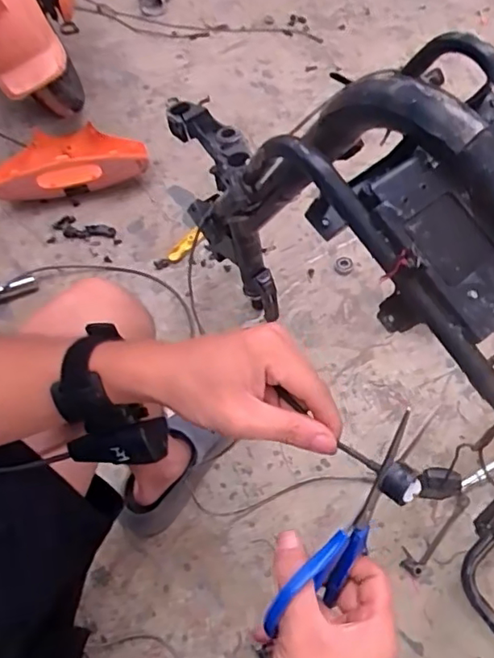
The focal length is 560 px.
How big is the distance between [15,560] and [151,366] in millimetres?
222

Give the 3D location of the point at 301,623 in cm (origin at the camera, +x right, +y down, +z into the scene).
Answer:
(3.1, 16.8, 31.5)

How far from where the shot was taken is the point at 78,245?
3.483 ft

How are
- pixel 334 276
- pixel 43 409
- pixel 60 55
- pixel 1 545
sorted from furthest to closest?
pixel 60 55 > pixel 334 276 > pixel 1 545 > pixel 43 409

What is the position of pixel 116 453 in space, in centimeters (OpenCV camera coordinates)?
(-9.3, 8.9, 40.2)

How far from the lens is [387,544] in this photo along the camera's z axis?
798 mm

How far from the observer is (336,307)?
98.1 cm

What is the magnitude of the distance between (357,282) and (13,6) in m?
0.905

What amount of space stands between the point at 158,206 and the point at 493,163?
0.801m

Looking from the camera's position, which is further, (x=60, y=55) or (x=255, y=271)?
(x=60, y=55)

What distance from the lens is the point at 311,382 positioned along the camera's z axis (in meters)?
0.339

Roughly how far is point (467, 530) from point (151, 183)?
2.795 feet

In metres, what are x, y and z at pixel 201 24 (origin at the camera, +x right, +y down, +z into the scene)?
(-0.115, -0.771, 1.419)

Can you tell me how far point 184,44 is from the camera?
138.1 centimetres

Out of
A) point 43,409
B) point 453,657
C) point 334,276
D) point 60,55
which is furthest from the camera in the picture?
point 60,55

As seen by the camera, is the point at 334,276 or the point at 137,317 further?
the point at 334,276

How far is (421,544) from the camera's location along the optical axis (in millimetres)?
797

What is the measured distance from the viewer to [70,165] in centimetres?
104.1

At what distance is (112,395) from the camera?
371mm

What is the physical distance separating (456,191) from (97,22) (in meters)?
1.315

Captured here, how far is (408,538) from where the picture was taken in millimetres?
801

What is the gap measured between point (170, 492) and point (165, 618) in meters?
0.167

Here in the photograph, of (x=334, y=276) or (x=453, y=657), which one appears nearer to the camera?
(x=453, y=657)
